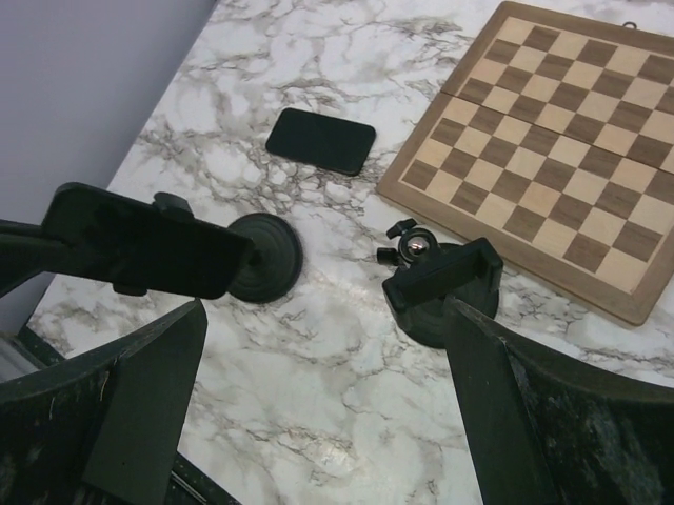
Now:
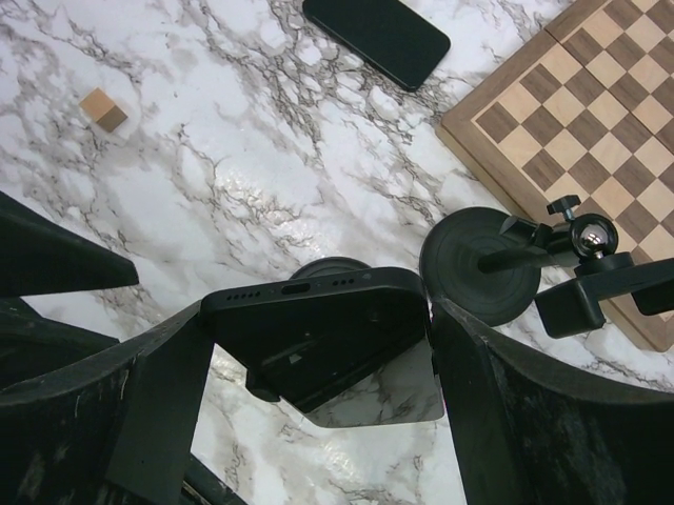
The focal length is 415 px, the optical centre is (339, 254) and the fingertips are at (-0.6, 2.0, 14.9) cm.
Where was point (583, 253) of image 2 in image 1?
[411, 259]
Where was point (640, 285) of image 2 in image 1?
[441, 269]
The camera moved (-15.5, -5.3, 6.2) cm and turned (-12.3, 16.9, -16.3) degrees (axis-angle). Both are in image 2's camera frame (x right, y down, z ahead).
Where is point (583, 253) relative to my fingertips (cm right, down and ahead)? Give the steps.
Match in image 1: (411, 259)
Lens distortion: small
With the camera's turn undone = (411, 259) rotated by (12.3, -16.9, 16.3) degrees = (298, 172)
Shift in x = 298 - 583 = -285 px
Pixels from centre = 298 - 339 = -41 px
Depth = (focal length * move right - pixels from centre * move ahead) / shift = (415 * (-15.5) - (-41) * 6.2) / (-285) = (-6432.5 - (-254.2)) / (-285) = -6178.3 / (-285) = 21.7 cm
Right of the camera = (x - centre x) * depth / focal length = (583 - 339) * 21.7 / 415 = 12.8 cm
Down from the camera = (y - centre y) * depth / focal length = (253 - 254) * 21.7 / 415 = -0.1 cm
Offset = (right, down, depth) - fingertips = (12.8, -0.1, 21.7) - (-0.6, 2.0, 14.9) = (13.4, -2.1, 6.8) cm
Between the fingers? no
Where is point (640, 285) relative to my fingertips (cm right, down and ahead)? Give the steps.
Match in image 1: (441, 269)
Lens distortion: small
With the camera's turn undone = (441, 269) rotated by (12.3, -16.9, 16.3) degrees = (323, 191)
Shift in x = 323 - 640 = -317 px
Pixels from centre = 323 - 339 = -16 px
Depth = (focal length * move right - pixels from centre * move ahead) / shift = (415 * (-15.5) - (-16) * 6.2) / (-317) = (-6432.5 - (-99.2)) / (-317) = -6333.3 / (-317) = 20.0 cm
Right of the camera ~ 14.7 cm
Down from the camera ~ 1.5 cm
Offset = (right, down, depth) - fingertips = (14.7, 1.5, 20.0) - (-0.6, 2.0, 14.9) = (15.3, -0.5, 5.1) cm
Between the fingers? no
